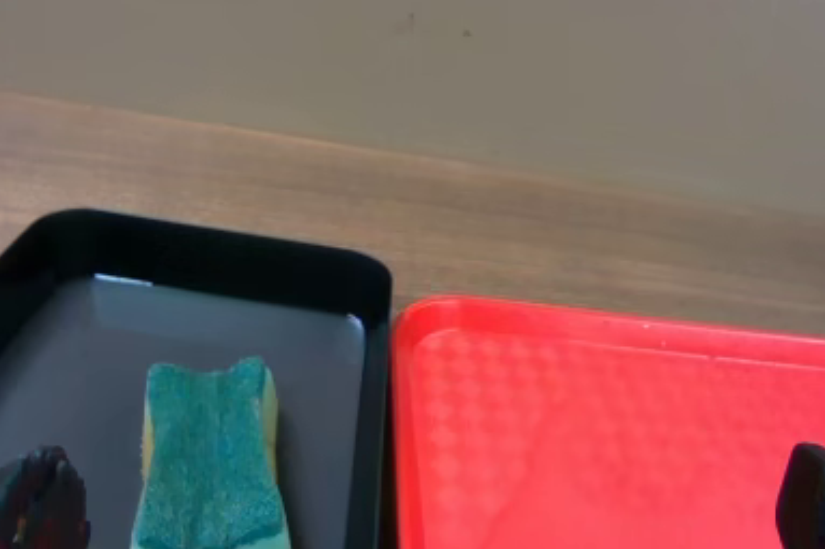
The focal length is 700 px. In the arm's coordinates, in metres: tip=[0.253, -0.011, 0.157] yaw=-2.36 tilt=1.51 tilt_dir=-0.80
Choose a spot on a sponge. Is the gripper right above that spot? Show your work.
Sponge: at (212, 543)
Where the gripper would land: below the image
Gap right in the image ~ -0.048 m
Gap up in the image ~ 0.088 m
Image right, in the arm's axes = (cos(yaw), sin(yaw)) = (cos(-2.36), sin(-2.36)) = (-0.710, -0.704)
Image up, in the arm's axes = (-sin(yaw), cos(yaw)) = (0.704, -0.710)
Move = gap right * image right + gap up * image up = -0.048 * (-0.710, -0.704) + 0.088 * (0.704, -0.710) = (0.096, -0.029) m
New position = tip + move = (0.253, -0.011) + (0.096, -0.029) = (0.349, -0.040) m
Length of the move = sqrt(0.096**2 + (-0.029)**2) = 0.100 m
Lined up (within 0.02 m)? 0.100 >= 0.02, so no
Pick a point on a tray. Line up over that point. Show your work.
Tray: at (117, 291)
Where the gripper would land: below the image
Gap right in the image ~ -0.144 m
Gap up in the image ~ 0.251 m
Image right, in the arm's axes = (cos(yaw), sin(yaw)) = (cos(-2.36), sin(-2.36)) = (-0.710, -0.704)
Image up, in the arm's axes = (-sin(yaw), cos(yaw)) = (0.704, -0.710)
Move = gap right * image right + gap up * image up = -0.144 * (-0.710, -0.704) + 0.251 * (0.704, -0.710) = (0.279, -0.077) m
New position = tip + move = (0.253, -0.011) + (0.279, -0.077) = (0.532, -0.088) m
Length of the move = sqrt(0.279**2 + (-0.077)**2) = 0.289 m
Already lined up (within 0.02 m)? 0.289 >= 0.02, so no
